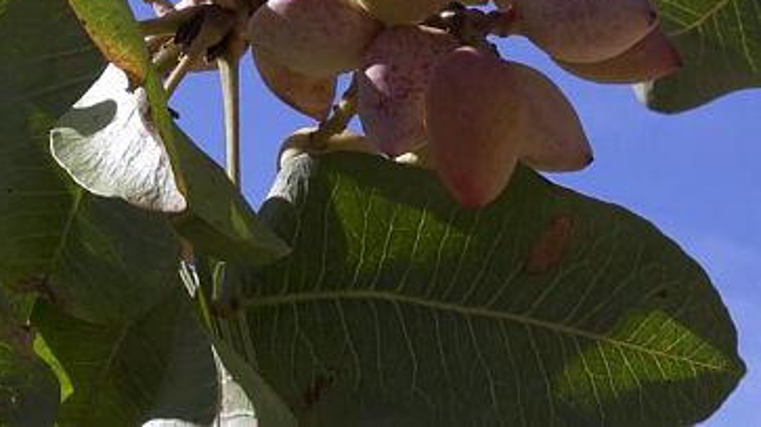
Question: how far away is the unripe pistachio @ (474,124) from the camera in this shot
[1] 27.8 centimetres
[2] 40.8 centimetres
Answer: 2

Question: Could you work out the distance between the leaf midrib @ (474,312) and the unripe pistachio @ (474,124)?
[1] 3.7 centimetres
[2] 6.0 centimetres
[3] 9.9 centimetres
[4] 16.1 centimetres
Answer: 1

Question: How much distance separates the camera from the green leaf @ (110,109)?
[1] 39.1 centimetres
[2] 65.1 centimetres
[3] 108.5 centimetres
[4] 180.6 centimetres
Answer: 1

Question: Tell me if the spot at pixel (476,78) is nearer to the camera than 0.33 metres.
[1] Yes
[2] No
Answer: 2

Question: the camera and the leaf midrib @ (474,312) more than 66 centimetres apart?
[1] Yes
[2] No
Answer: 2

